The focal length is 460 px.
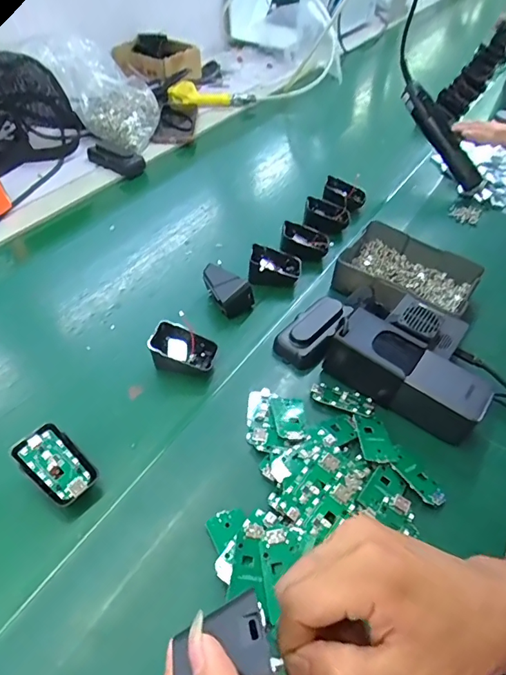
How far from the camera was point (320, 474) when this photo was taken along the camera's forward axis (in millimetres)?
395

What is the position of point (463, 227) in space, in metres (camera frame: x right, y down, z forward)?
(0.347, -0.181, 0.768)

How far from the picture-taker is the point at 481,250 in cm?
79.2

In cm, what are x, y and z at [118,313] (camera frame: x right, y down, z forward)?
(-16.2, -2.8, 56.1)

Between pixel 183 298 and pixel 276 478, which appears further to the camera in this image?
pixel 183 298

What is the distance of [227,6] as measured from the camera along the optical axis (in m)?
1.302

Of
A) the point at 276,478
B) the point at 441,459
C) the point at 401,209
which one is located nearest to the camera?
the point at 276,478

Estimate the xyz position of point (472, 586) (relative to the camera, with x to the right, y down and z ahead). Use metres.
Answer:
(0.103, 0.117, 0.211)

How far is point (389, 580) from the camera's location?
0.193 m

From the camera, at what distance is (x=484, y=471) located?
43.7cm

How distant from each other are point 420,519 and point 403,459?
5.4 cm

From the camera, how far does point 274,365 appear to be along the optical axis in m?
0.511

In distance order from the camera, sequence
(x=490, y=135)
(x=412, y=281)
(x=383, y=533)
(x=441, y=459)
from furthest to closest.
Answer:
(x=490, y=135) → (x=412, y=281) → (x=441, y=459) → (x=383, y=533)

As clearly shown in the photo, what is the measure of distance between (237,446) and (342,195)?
1.523ft

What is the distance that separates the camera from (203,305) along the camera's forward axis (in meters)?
0.588

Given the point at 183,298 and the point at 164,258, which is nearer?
the point at 183,298

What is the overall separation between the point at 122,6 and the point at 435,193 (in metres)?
1.027

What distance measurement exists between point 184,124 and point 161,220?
0.434 meters

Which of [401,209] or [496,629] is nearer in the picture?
[496,629]

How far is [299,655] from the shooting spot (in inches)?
7.85

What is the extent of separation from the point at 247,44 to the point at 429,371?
124.3cm

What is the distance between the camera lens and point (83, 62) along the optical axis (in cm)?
87.0

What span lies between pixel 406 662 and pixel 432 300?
19.10 inches
